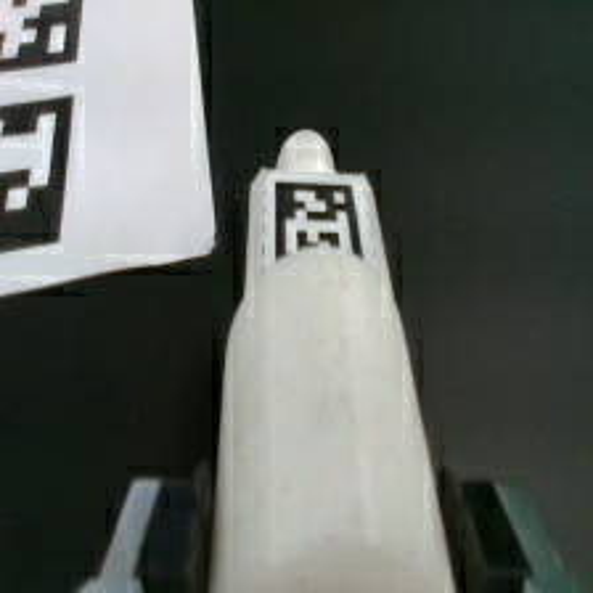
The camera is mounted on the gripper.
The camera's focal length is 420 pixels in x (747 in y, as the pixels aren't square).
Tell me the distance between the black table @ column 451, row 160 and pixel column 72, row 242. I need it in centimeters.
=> 13.8
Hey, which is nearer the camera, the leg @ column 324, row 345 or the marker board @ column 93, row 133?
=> leg
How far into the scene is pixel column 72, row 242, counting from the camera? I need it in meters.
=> 0.134
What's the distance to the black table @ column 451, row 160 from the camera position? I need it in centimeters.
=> 16.6
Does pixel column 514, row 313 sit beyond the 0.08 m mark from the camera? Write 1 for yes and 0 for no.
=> 1
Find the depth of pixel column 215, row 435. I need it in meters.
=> 0.112
